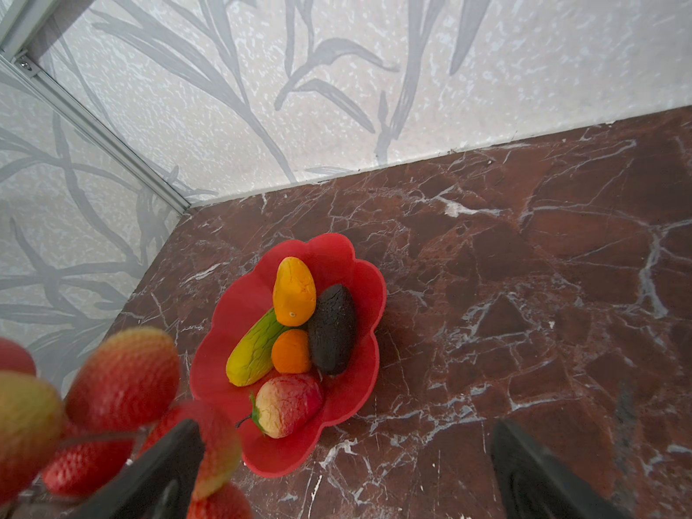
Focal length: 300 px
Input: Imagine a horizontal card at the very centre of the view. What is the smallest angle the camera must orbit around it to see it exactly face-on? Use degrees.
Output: 45°
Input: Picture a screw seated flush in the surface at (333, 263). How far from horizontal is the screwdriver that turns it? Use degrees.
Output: 47°
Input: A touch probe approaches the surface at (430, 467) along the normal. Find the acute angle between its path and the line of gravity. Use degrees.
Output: 0°
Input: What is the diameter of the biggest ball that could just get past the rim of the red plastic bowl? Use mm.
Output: 233 millimetres
